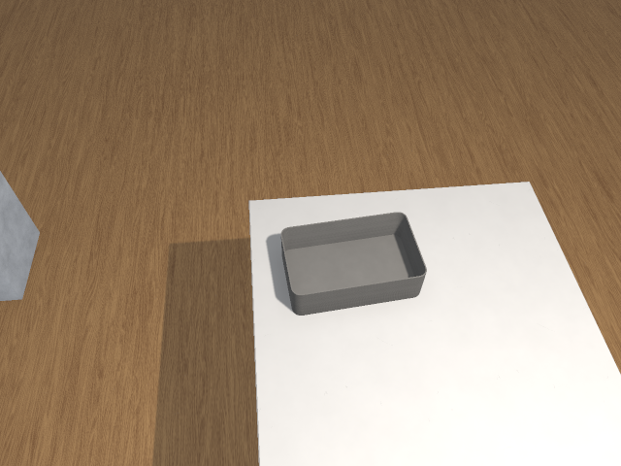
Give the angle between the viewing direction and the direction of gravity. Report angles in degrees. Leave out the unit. 38
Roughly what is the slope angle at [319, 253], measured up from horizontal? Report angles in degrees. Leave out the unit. 0
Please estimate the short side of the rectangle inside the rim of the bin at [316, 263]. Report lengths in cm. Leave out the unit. 15.6
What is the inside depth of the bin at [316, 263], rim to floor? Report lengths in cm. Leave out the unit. 7.4
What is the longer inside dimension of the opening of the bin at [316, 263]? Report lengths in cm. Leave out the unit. 25.6
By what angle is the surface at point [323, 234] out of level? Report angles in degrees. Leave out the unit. 90
